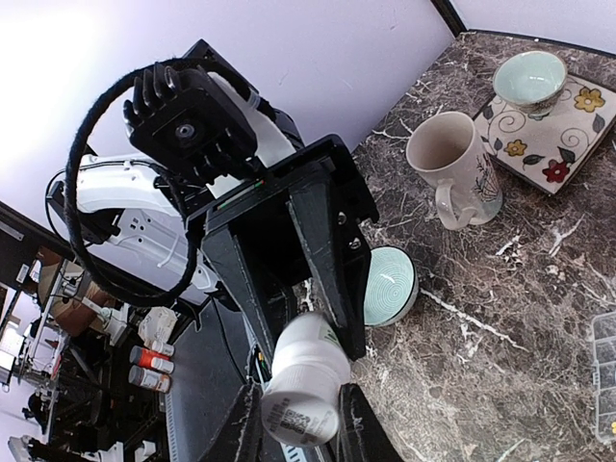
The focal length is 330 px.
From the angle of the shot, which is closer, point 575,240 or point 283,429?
point 283,429

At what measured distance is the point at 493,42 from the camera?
0.530 metres

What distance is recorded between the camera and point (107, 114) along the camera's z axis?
1.800ft

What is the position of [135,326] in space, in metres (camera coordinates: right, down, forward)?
(-0.672, 0.389, 1.204)

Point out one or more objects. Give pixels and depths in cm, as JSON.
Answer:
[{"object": "flowered square plate", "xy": [568, 135], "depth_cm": 33.7}, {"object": "bottle", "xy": [306, 380], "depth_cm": 9.0}, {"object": "beige mug", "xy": [452, 168], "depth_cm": 32.0}]

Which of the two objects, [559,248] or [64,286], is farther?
[64,286]

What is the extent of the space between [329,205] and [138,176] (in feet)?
0.734

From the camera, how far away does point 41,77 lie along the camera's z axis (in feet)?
1.512

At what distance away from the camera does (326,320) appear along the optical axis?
13.4 cm

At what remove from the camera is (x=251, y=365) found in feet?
1.948

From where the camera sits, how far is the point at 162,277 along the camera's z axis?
2.559 feet

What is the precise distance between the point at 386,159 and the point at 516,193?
0.279 metres

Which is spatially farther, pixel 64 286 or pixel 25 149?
pixel 64 286

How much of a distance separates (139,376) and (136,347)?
0.302ft

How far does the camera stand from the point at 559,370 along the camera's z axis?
0.248 m

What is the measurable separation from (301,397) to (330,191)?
0.103m

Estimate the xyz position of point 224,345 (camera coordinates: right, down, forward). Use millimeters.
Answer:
(-164, 250, 690)

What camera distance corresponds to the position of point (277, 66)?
0.613 meters
